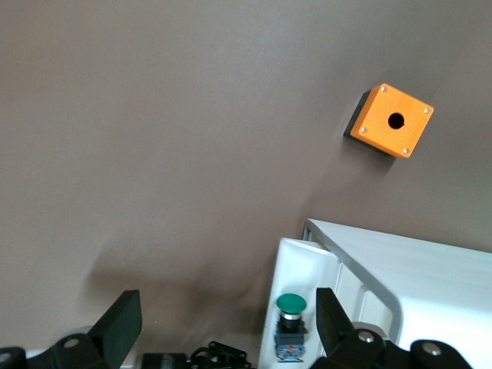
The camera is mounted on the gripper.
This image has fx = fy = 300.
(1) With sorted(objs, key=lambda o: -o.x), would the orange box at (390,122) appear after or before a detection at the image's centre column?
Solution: before
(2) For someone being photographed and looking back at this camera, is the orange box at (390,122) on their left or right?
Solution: left
